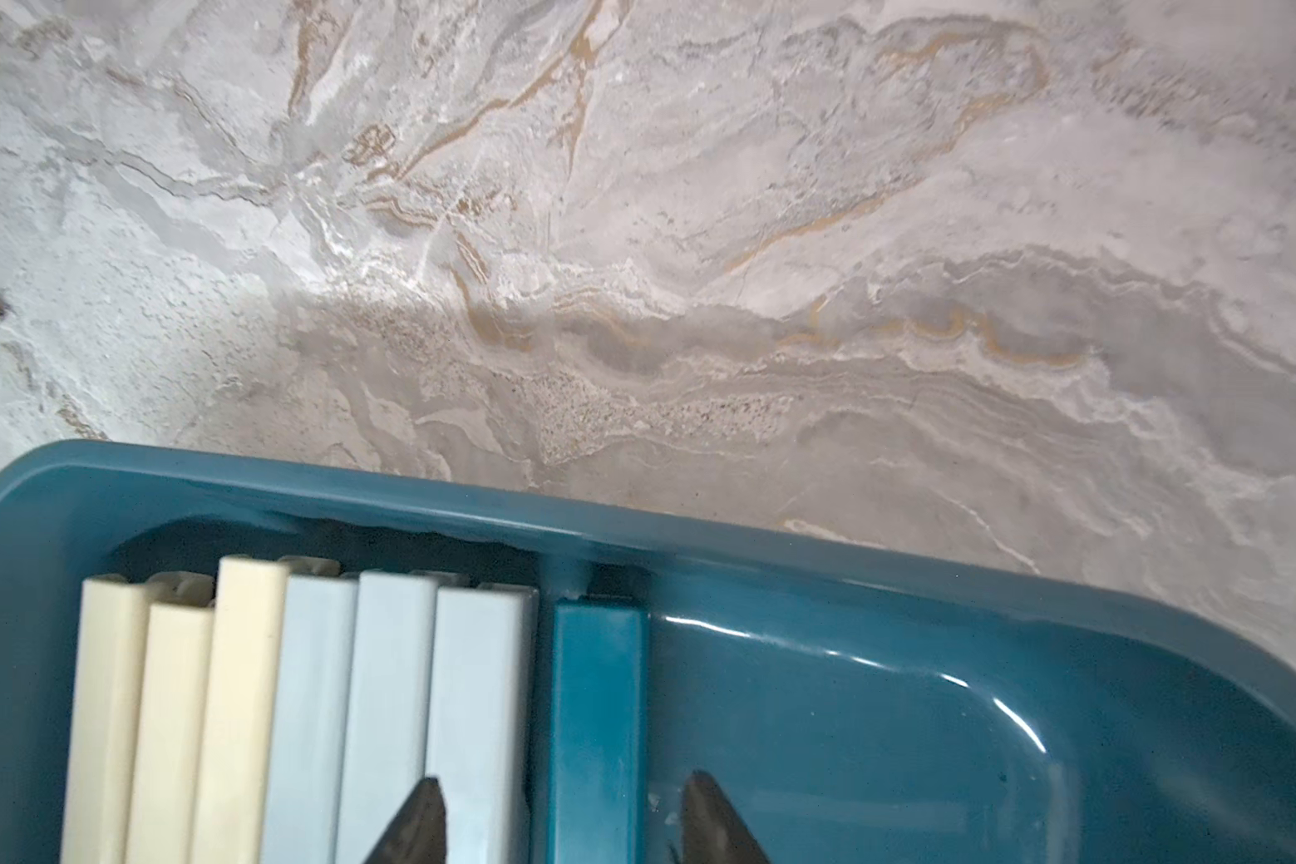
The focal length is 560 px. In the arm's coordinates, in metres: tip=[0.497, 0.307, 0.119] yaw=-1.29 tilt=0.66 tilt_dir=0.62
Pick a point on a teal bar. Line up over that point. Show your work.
Teal bar: pixel (595, 733)
Spot straight below the gripper: (625, 724)
Gap right in the picture ~ -0.008 m
Gap up in the picture ~ -0.003 m
Picture right, in the arm's axes = (cos(yaw), sin(yaw)) = (cos(-1.29), sin(-1.29)) = (0.277, -0.961)
Picture up, in the arm's axes = (-sin(yaw), cos(yaw)) = (0.961, 0.277)
Move = gap right * picture right + gap up * picture up = -0.008 * (0.277, -0.961) + (-0.003) * (0.961, 0.277) = (-0.005, 0.007) m
Target = tip + move = (0.497, 0.307) + (-0.005, 0.007) = (0.492, 0.314) m
Distance to move = sqrt((-0.005)**2 + 0.007**2) = 0.009 m
Lined up to begin with (within 0.02 m)? 0.009 < 0.02, so yes
